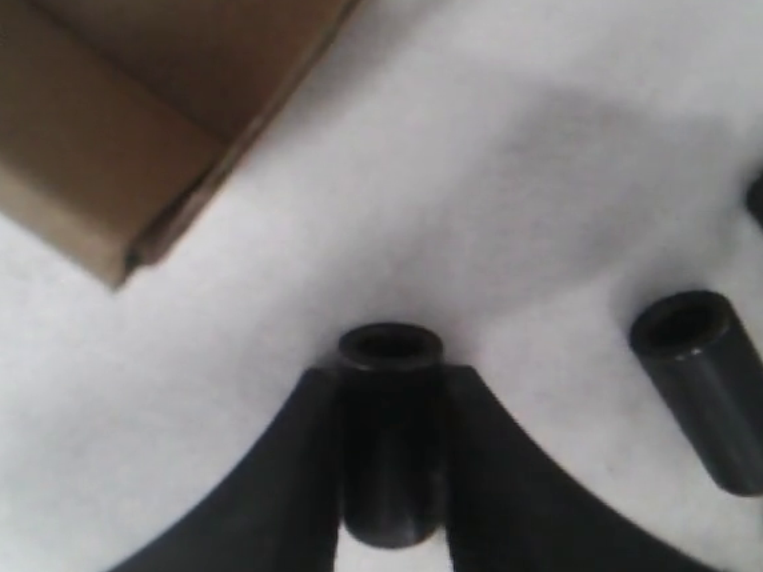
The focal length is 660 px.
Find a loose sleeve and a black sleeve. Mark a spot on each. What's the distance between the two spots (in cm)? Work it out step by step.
Loose sleeve: pixel (716, 392), depth ≈ 11.1 cm
Black sleeve: pixel (392, 435), depth ≈ 10.4 cm
Difference in the image plane ≈ 5.4 cm
Depth difference = 11.1 - 10.4 = 0.7 cm
Total distance = √(difference in the image plane² + depth difference²) = √(5.4² + 0.7²) = 5.4 cm
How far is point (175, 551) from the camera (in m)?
0.065
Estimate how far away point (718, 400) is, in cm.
11.1
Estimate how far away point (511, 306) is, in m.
0.121
